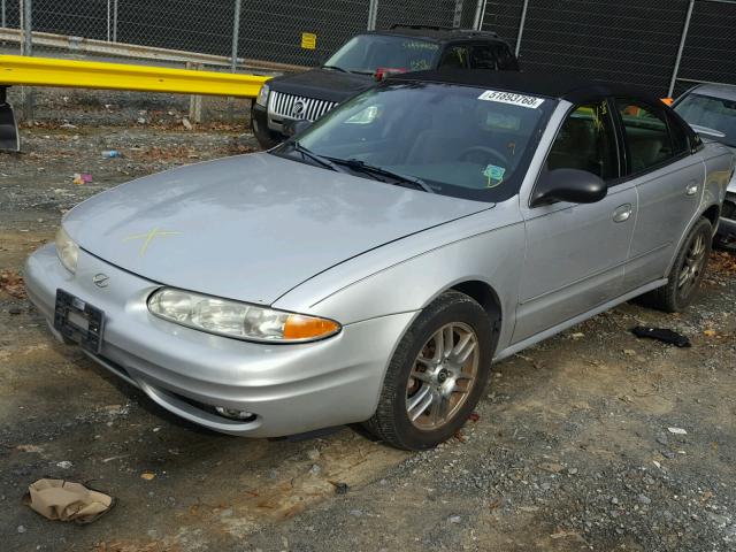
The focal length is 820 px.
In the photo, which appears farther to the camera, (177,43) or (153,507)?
(177,43)

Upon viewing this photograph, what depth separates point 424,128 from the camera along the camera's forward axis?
4355 mm

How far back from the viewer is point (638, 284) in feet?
16.8

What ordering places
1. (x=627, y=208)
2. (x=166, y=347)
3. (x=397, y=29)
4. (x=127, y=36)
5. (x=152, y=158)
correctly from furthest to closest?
(x=127, y=36)
(x=397, y=29)
(x=152, y=158)
(x=627, y=208)
(x=166, y=347)

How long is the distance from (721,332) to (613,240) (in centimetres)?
170

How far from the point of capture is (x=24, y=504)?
303 cm

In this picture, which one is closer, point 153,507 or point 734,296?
point 153,507

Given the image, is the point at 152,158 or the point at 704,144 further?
the point at 152,158

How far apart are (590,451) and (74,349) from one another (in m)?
2.68

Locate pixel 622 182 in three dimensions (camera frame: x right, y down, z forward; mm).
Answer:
(1430, -526, 4586)

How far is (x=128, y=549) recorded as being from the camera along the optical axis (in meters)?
2.84

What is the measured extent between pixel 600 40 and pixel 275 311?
1651 cm

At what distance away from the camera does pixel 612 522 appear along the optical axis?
329cm

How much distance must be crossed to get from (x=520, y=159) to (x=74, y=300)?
2.18 m

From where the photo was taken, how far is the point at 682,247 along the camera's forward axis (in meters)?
5.48

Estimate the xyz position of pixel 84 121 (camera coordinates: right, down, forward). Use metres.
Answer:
(-3.75, -2.05, 10.80)

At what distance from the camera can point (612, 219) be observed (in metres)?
4.45

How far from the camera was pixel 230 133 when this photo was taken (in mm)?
11680

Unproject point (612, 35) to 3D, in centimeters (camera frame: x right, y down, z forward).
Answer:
(527, -519, 1761)

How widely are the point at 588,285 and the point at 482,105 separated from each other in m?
1.14

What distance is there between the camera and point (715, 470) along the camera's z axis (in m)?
3.79

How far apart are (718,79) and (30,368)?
1583 centimetres

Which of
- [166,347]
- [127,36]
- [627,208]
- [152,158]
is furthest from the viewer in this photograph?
[127,36]
